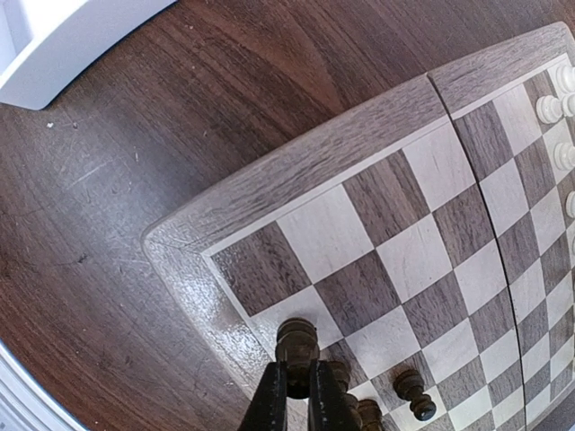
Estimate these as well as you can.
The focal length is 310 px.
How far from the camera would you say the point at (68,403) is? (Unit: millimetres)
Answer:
146 mm.
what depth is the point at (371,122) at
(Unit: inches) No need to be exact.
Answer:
5 in.
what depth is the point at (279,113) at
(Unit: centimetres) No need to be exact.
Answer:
14 cm.
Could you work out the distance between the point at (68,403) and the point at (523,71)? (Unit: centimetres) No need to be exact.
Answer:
35 cm.
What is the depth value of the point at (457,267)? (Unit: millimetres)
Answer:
127 mm.
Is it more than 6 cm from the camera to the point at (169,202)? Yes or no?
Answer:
Yes.
